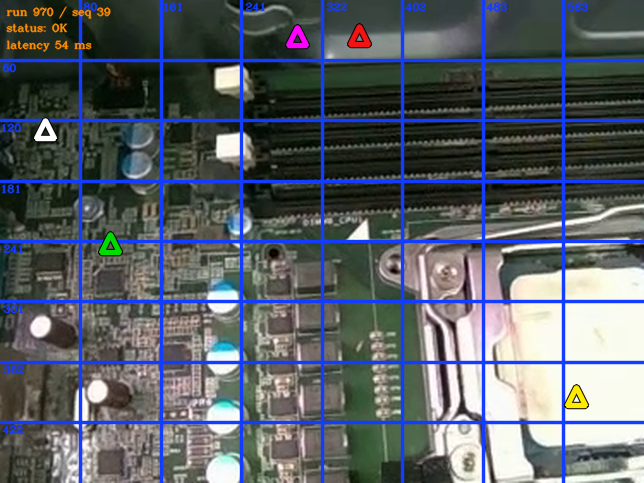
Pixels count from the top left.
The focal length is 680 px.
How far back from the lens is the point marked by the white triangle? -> The depth is 197 millimeters.
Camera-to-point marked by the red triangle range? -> Roughly 197 millimeters from the viewpoint.
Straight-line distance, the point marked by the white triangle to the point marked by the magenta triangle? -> Estimated: 76 millimeters.
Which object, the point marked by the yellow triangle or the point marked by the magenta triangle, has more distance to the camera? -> The point marked by the magenta triangle is further away.
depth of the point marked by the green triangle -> It's 186 millimeters away.
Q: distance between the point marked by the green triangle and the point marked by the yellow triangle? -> ~126 millimeters
